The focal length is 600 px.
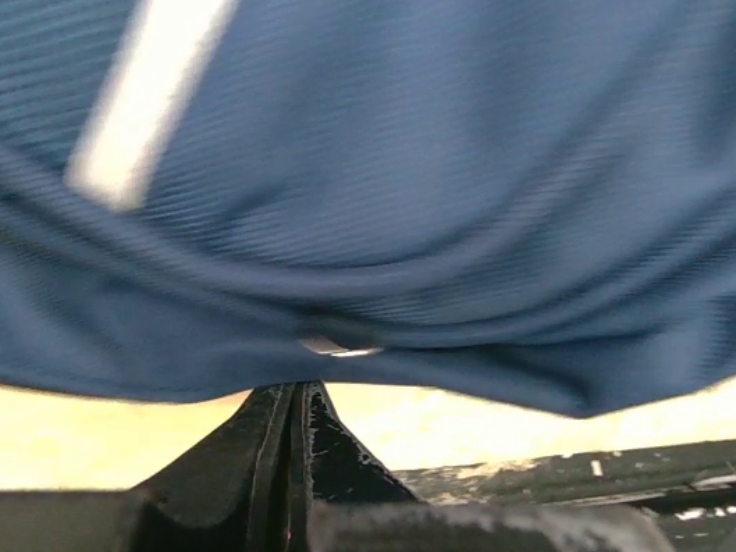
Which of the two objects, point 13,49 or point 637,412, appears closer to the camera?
point 13,49

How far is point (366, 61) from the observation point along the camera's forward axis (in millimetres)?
113

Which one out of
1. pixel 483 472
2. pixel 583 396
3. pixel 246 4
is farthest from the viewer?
pixel 483 472

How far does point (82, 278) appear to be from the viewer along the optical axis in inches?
5.43

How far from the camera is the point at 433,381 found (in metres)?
0.172

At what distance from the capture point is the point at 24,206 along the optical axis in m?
0.118

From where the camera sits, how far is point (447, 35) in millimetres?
114

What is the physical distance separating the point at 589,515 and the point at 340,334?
0.120 m

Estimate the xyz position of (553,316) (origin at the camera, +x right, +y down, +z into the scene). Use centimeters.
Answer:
(4.7, 1.0, 15.7)

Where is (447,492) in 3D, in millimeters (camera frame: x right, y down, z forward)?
(27, 75, 209)

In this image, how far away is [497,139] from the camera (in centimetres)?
12.4

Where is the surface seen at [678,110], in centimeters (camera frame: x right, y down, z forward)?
(6.5, -3.5, 13.2)

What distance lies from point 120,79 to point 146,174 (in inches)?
0.72

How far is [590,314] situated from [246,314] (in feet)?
0.291

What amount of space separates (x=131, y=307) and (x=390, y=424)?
0.311 feet

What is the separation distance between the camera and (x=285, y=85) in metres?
0.111

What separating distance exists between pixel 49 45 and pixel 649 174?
126 millimetres

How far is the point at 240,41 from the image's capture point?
10.6 centimetres

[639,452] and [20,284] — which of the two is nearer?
[20,284]

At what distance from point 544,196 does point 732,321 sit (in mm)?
76

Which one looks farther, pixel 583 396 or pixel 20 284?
pixel 583 396

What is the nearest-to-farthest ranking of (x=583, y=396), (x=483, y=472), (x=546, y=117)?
1. (x=546, y=117)
2. (x=583, y=396)
3. (x=483, y=472)

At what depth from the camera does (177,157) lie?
11.5 centimetres
